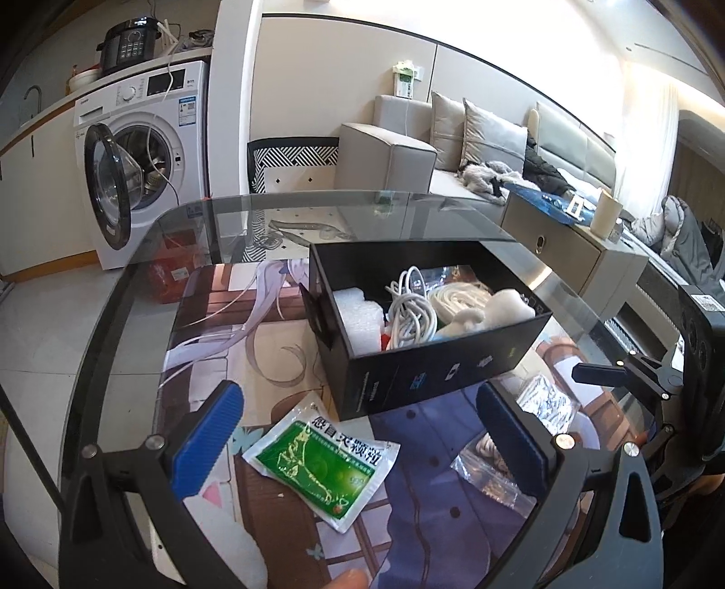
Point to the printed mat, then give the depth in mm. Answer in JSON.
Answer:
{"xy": [431, 498], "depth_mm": 143}

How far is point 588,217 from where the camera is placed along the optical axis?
67.3 cm

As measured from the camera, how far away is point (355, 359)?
13.9 cm

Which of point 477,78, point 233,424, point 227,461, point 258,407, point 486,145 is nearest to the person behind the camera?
point 233,424

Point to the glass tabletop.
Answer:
(136, 281)

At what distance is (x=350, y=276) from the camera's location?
0.249 meters

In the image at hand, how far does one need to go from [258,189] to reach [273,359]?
4.962 feet

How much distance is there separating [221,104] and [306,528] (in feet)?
3.760

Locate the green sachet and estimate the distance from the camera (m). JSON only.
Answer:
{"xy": [320, 460], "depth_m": 0.148}

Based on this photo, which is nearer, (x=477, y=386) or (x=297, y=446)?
(x=297, y=446)

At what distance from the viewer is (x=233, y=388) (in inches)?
3.96

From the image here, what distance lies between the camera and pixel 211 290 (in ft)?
0.885

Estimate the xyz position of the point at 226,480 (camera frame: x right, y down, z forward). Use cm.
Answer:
(-8.5, 11.4, 13.5)

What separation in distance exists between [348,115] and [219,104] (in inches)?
32.61

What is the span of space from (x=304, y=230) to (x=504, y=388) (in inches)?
15.09

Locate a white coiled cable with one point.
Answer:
[407, 313]

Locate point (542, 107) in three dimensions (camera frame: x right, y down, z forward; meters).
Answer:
(1.371, -1.460, 1.371)

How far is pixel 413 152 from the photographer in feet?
2.753

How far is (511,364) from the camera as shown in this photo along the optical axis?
223mm

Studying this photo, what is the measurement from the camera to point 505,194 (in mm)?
1072

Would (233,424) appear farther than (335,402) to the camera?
No

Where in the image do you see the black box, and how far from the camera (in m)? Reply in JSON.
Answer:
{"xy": [431, 357], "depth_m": 0.161}
